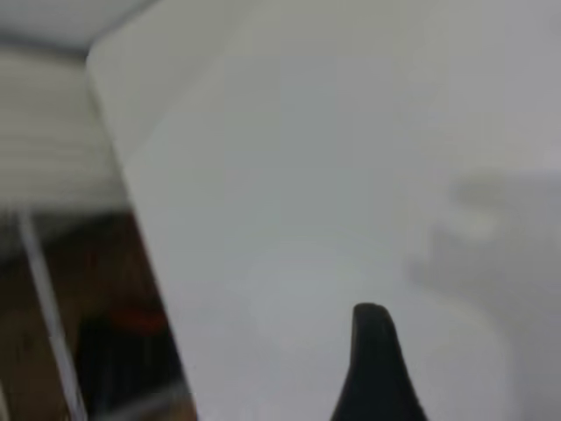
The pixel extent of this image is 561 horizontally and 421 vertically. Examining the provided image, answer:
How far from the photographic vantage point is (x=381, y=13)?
20.79 inches

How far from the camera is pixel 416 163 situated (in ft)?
1.691

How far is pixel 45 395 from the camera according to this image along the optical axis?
7.733ft

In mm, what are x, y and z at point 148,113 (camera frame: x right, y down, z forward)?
(-168, -126, 657)

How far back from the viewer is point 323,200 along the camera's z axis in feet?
1.832

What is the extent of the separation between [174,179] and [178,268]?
0.352 ft

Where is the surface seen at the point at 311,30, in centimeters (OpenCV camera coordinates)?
(2.6, -19.4, 56.1)

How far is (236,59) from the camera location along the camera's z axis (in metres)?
0.601

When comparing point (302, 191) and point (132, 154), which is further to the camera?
point (132, 154)

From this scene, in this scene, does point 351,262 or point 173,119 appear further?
point 173,119

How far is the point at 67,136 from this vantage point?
74.0cm

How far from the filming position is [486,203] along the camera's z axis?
48.9cm

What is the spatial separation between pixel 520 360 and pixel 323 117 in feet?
0.968

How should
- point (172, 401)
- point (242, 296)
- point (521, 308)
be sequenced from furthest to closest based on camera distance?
point (172, 401) > point (242, 296) > point (521, 308)

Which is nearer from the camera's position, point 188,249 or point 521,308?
point 521,308

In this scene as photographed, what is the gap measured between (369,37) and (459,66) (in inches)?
3.71

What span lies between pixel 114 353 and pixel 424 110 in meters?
1.850

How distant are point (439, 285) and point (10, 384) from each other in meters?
2.497

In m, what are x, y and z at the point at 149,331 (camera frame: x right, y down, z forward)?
(-0.512, 0.427, 2.017)

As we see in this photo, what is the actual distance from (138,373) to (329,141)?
1.716 metres

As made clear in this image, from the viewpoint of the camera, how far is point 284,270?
1.906 feet

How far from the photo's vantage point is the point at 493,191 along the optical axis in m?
0.486

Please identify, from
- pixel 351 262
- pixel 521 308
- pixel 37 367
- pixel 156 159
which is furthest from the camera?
pixel 37 367
